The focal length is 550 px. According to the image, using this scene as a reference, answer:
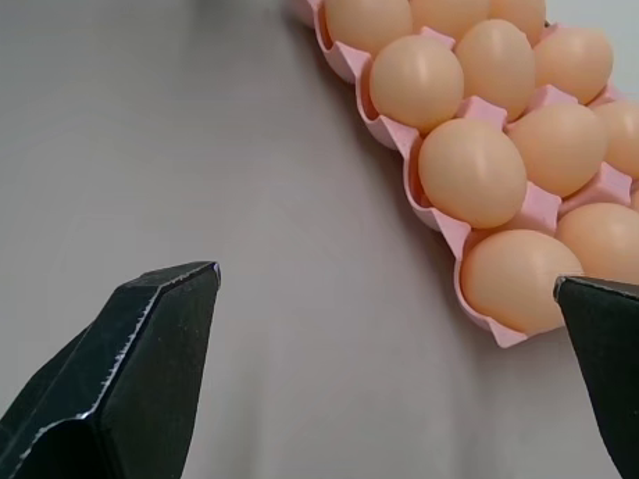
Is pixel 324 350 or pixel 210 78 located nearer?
pixel 324 350

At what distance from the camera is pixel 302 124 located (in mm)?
259

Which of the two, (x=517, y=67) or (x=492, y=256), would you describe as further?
(x=517, y=67)

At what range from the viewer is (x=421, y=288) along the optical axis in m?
0.224

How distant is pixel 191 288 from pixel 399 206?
17.0cm

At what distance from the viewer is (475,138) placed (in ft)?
0.681

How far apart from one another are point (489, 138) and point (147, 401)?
0.574 ft

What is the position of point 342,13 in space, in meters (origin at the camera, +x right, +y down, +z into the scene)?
(0.011, -0.102, 0.248)

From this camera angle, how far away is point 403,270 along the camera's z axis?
22.7 centimetres

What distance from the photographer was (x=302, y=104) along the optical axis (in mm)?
266

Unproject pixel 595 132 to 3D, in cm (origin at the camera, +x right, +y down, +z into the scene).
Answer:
(11.5, -4.5, 22.2)

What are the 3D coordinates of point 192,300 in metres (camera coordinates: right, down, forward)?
(-0.020, 0.010, 0.087)

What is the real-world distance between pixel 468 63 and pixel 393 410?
6.11 inches

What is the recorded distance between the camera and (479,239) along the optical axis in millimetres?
209

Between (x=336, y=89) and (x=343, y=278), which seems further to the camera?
(x=336, y=89)

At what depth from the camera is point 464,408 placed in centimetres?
19.8

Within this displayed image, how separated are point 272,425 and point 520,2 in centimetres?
23.8

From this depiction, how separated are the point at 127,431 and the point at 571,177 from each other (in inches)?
8.25

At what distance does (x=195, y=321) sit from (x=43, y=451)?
35 millimetres

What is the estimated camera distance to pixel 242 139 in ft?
0.807

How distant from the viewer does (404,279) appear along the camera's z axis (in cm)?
22.4
